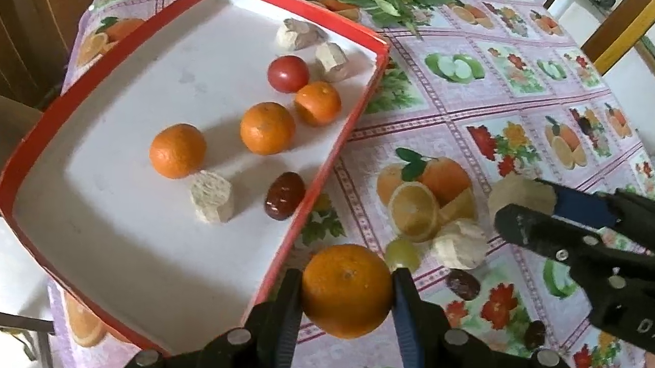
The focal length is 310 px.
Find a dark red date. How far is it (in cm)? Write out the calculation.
Location: (284, 194)
Edge pixels: (270, 217), (298, 174)
Size in pixels = √((298 − 270)² + (217 − 174)²) = 51 px
Physical size ≈ 3.2 cm
Distance from the camera = focal length × physical size ÷ size in pixels = 310 × 3.2 ÷ 51 = 19.5 cm
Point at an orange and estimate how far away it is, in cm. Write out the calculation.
Location: (346, 290)
Edge pixels: (302, 292), (393, 292)
Size in pixels = 393 − 302 = 91 px
Physical size ≈ 3.2 cm
Distance from the camera = focal length × physical size ÷ size in pixels = 310 × 3.2 ÷ 91 = 10.9 cm
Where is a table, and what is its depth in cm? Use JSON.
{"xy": [478, 89], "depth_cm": 31.0}
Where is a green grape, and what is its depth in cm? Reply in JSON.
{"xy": [402, 254], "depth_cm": 19.2}
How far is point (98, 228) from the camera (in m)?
0.151
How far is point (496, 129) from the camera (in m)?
0.292
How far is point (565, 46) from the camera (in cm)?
45.3
